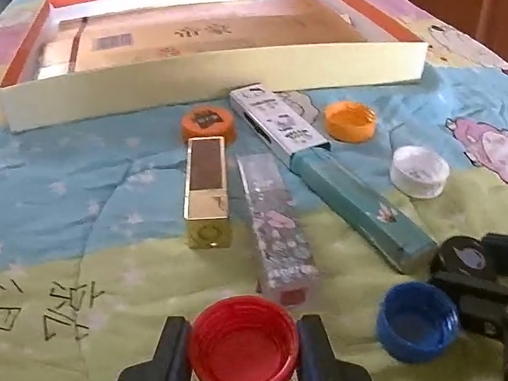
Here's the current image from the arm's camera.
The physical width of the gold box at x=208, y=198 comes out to 0.7 inches.
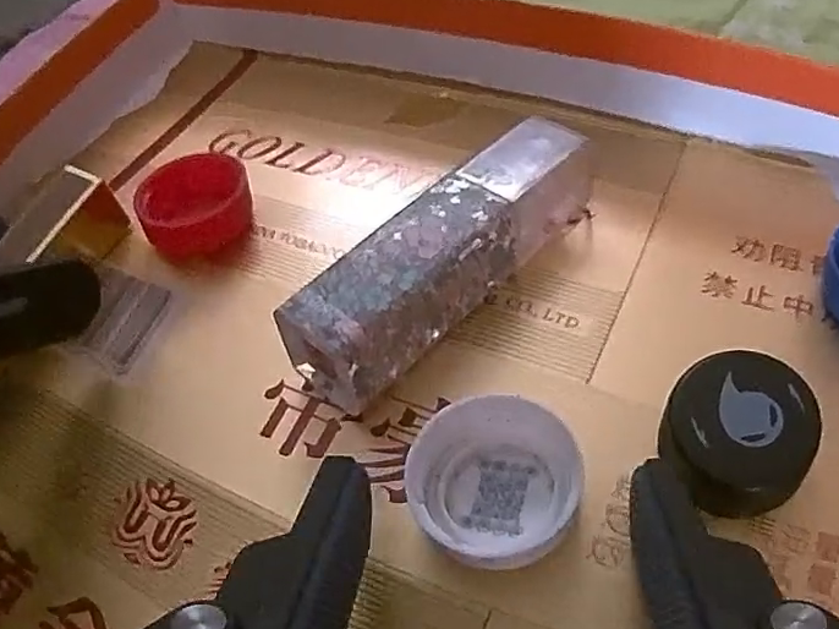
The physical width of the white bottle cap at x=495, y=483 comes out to 1.2 inches.
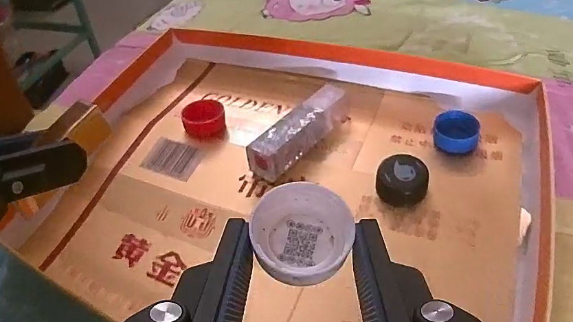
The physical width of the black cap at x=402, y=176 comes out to 1.1 inches.
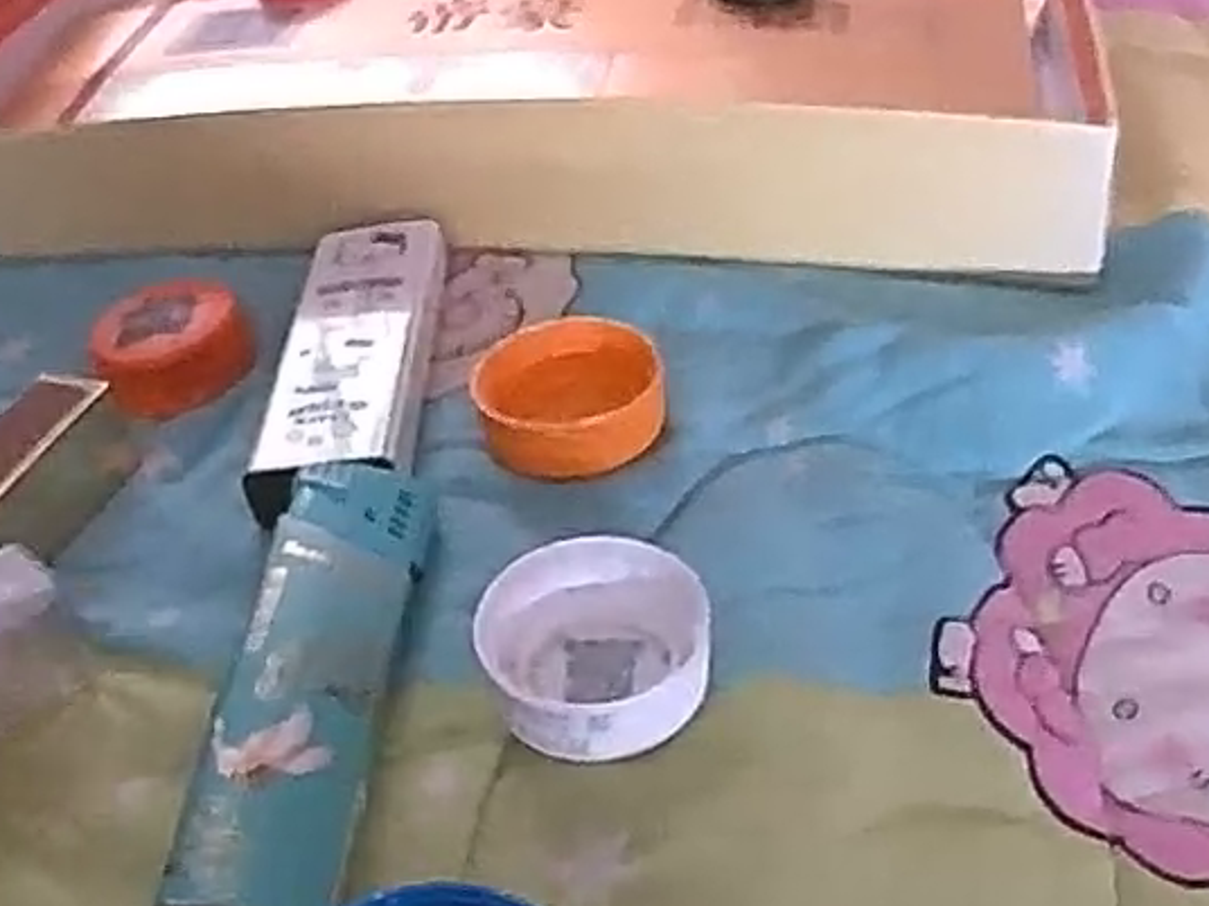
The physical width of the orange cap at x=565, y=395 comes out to 1.2 inches.
